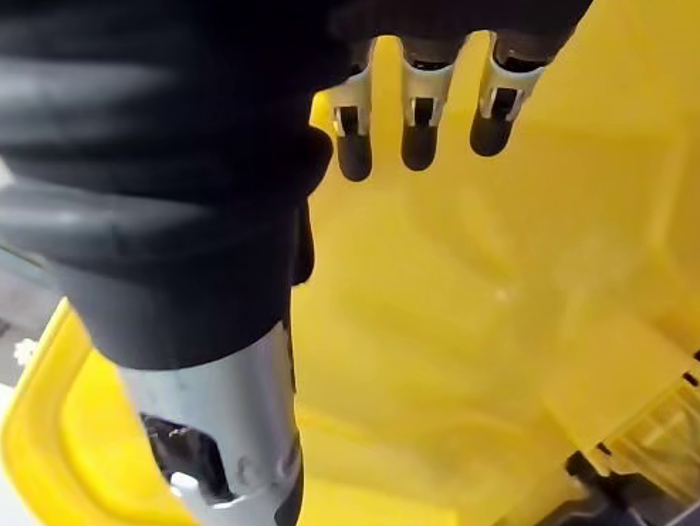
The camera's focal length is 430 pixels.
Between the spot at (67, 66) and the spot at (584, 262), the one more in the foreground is the spot at (67, 66).
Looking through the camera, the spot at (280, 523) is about 0.073m away.
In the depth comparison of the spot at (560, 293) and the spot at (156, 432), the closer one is the spot at (156, 432).
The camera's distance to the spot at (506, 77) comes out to 0.118m.
